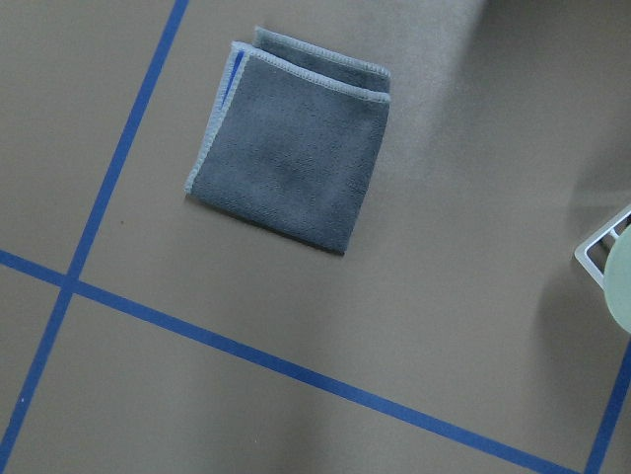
Q: What distance is the spot at [531, 294] from the camera at?
A: 12.8 in from the camera.
Q: distance from the spot at [455, 140] to the spot at [531, 294]?
A: About 4.8 in.
Q: How far is the spot at [58, 258] from where the picture was taken?
A: The depth is 13.4 in.
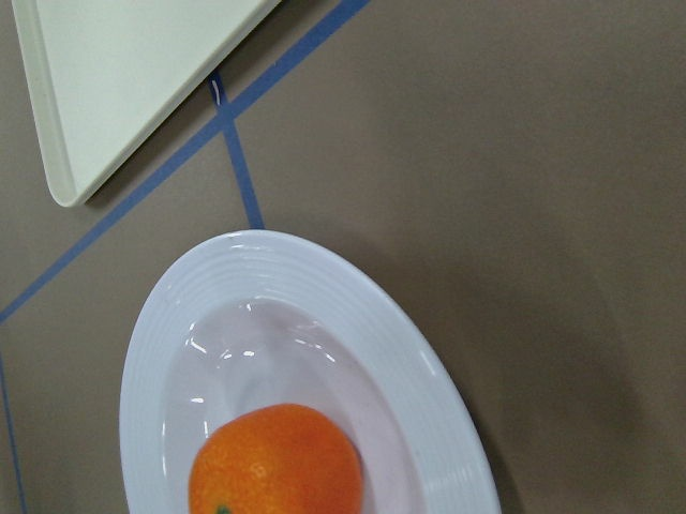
Q: What distance is the spot at [314, 334] from the camera at?
A: 8.4 in from the camera.
Q: distance from the spot at [314, 334] to the spot at [54, 21]?
A: About 14.1 in.
Q: How far is the spot at [524, 492] from where the picture was taken?
A: The depth is 7.1 in.
